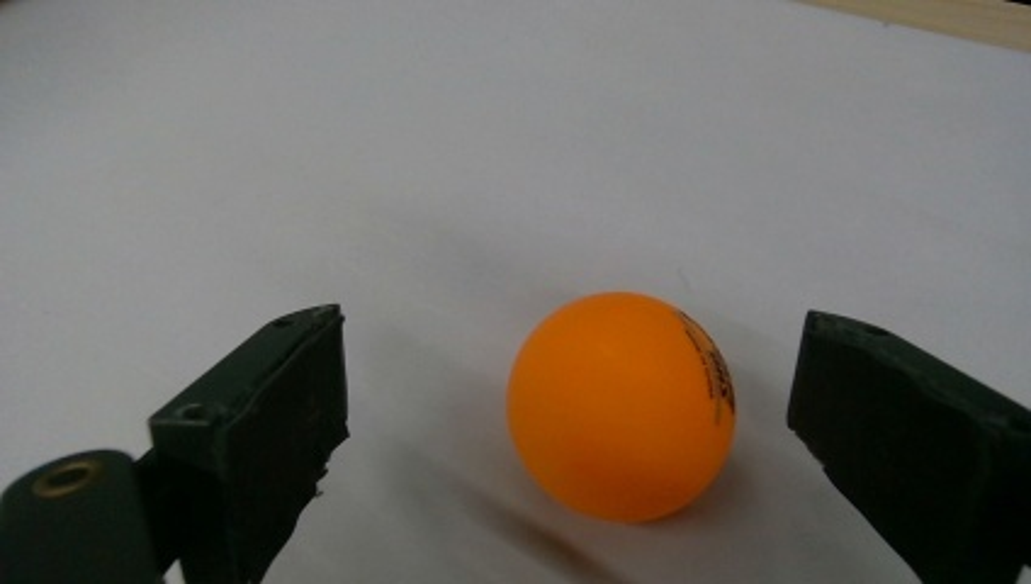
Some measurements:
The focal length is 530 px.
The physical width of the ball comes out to 4 centimetres.
